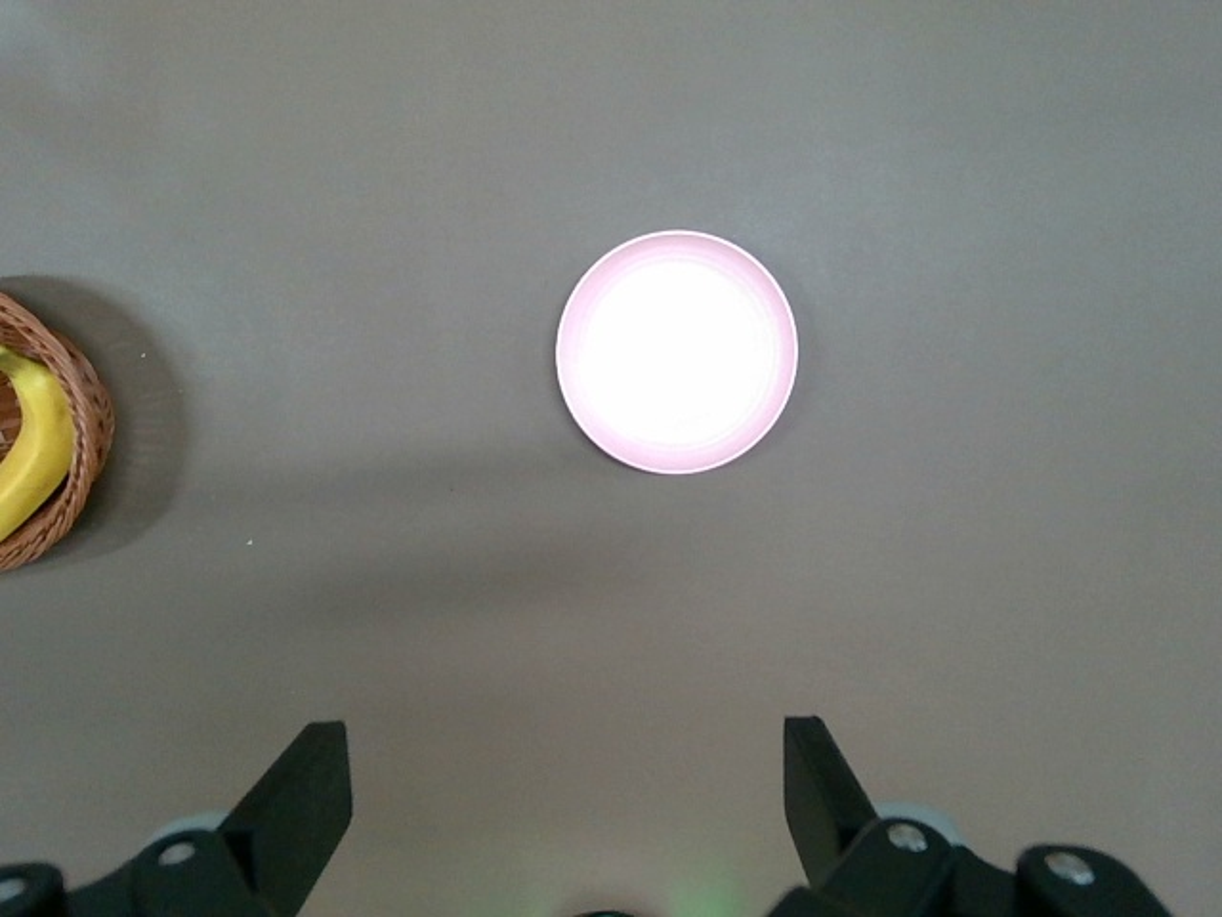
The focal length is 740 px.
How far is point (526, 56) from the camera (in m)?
0.589
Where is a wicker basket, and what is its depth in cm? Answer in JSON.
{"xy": [23, 333], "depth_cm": 56.1}
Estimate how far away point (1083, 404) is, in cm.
62.6
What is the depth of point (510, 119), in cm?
59.7
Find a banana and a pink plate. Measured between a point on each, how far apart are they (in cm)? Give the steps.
Banana: pixel (35, 463), depth ~ 59.4 cm
Pink plate: pixel (676, 342), depth ~ 61.7 cm
Gap in the image plane ~ 53.1 cm
Depth gap = 61.7 - 59.4 = 2.3 cm
Total distance = sqrt(gap in the image plane**2 + depth gap**2) = sqrt(53.1**2 + 2.3**2) = 53.1 cm
